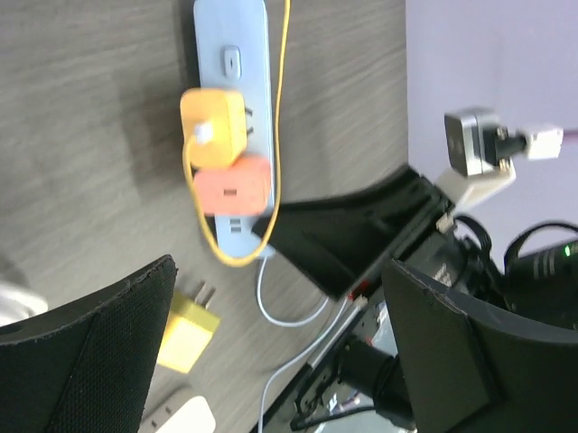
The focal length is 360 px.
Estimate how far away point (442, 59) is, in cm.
48.5
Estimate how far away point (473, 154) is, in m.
0.221
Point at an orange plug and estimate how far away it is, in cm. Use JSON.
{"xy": [214, 126], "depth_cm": 19.2}
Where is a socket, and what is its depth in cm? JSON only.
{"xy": [230, 54], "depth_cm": 21.1}
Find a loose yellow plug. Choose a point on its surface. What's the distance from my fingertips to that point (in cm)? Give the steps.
Where the fingertips would meet: pixel (281, 262), depth: about 14.9 cm
Loose yellow plug: pixel (185, 332), depth: about 24.1 cm
Ahead = object depth - fingertip depth = 24.1 - 14.9 = 9.2 cm
Right of the fingertips: about -6.8 cm
Down from the fingertips: about 5.9 cm
Distance = sqrt(ahead^2 + right^2 + down^2) = sqrt(9.2^2 + (-6.8)^2 + 5.9^2) = 12.9 cm
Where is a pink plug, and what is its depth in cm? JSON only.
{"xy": [233, 188], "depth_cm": 20.5}
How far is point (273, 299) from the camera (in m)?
0.353
